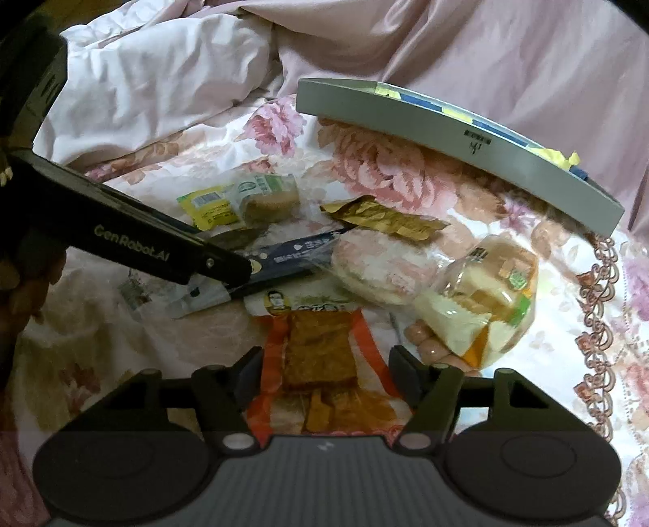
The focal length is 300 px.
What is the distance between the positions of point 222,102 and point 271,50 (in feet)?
0.427

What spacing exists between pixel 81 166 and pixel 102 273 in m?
0.177

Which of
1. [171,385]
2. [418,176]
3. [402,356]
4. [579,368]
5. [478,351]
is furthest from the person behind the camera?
[418,176]

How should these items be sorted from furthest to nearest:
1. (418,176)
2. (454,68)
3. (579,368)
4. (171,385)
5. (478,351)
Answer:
(454,68)
(418,176)
(579,368)
(478,351)
(171,385)

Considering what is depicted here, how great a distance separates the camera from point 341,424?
0.117 m

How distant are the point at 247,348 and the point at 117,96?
0.316m

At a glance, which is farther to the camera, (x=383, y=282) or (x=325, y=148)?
(x=325, y=148)

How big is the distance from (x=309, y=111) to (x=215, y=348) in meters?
0.241

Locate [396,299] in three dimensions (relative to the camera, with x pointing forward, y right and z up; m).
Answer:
(0.173, 0.041, -0.011)

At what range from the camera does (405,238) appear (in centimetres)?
22.1

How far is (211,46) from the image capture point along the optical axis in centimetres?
29.1

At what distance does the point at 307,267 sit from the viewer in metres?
0.209

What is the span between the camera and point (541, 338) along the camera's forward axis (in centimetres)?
19.5

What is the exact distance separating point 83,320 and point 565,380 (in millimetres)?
338

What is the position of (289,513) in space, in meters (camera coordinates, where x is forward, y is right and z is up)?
(0.037, -0.006, -0.037)

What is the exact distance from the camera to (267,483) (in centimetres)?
4.3

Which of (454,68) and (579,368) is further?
(454,68)

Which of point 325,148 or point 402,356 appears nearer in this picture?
point 402,356

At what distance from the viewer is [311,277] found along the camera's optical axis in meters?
0.212

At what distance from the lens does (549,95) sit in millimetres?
353

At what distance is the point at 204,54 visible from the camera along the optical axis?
28.9cm

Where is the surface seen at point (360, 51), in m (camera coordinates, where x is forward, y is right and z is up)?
(0.397, 0.056, 0.391)

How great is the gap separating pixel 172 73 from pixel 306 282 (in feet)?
1.047
